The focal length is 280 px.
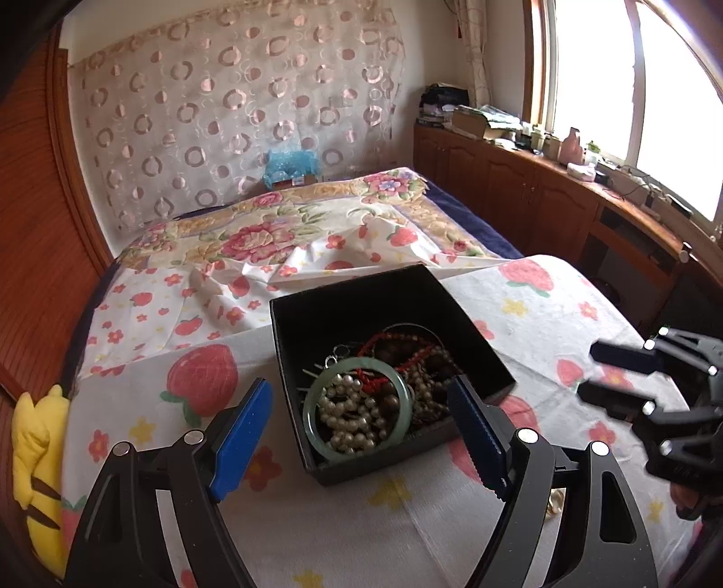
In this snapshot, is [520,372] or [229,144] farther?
[229,144]

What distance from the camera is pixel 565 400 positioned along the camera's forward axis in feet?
0.604

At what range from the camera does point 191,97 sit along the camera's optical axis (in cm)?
111.3

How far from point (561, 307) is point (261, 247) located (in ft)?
2.873

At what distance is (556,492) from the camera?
130 mm

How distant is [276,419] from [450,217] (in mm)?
1022

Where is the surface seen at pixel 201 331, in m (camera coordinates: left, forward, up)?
(0.383, 0.588, -0.057)

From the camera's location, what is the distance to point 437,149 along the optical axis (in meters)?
1.705

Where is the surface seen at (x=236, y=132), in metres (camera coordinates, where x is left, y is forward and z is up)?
(0.814, 1.415, 1.138)

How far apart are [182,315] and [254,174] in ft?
4.636

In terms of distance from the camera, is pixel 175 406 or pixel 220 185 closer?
pixel 175 406

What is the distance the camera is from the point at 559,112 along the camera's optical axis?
1144 mm

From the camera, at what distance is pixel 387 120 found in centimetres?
169.3

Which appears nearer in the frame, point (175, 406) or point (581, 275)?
point (175, 406)

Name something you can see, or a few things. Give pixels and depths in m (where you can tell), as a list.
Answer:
- strawberry-print sheet [533, 317]: 0.256 m
- yellow plush toy [34, 462]

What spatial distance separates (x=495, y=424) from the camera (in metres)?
0.078

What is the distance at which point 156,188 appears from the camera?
1.382 m

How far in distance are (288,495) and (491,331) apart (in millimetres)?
222
